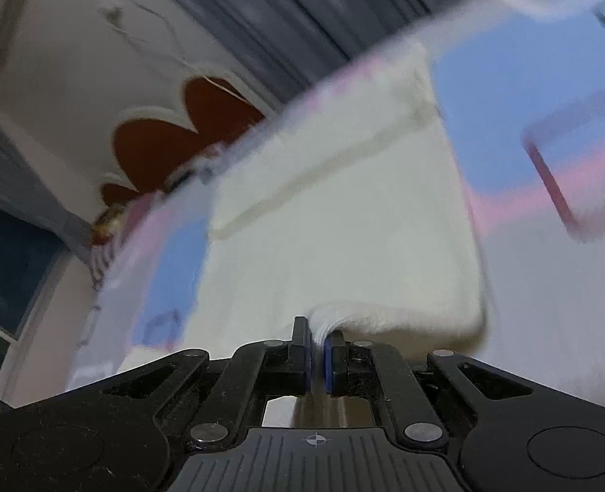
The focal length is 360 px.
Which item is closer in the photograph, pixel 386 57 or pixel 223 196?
pixel 386 57

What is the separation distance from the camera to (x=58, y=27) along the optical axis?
1262 millimetres

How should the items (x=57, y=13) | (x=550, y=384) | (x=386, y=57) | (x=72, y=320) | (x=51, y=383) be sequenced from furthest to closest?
(x=72, y=320)
(x=51, y=383)
(x=57, y=13)
(x=386, y=57)
(x=550, y=384)

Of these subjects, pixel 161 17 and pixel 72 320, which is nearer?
pixel 161 17

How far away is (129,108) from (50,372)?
1.48 m

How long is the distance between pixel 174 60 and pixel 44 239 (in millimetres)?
1367

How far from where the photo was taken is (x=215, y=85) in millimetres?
1454

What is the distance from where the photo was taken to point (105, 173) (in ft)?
6.45

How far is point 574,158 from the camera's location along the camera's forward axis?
8.17 inches

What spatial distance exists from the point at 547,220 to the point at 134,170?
207.5cm

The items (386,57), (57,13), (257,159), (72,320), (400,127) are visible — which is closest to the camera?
(400,127)

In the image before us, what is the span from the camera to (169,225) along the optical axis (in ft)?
2.52

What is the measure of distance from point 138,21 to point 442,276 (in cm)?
167.4

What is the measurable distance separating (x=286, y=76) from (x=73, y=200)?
162.4 cm

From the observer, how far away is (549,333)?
0.563 ft

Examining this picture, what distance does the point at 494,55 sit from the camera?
326 millimetres

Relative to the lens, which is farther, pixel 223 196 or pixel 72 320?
pixel 72 320

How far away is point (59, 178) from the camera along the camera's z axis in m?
1.97

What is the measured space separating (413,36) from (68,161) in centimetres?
223.6

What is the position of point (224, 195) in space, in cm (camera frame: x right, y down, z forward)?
(-14.1, -9.1, 64.0)

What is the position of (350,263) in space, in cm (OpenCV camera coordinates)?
(4.4, 1.6, 32.9)

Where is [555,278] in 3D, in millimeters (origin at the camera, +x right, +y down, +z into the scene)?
(157, 21, 185)

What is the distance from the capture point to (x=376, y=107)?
0.44m
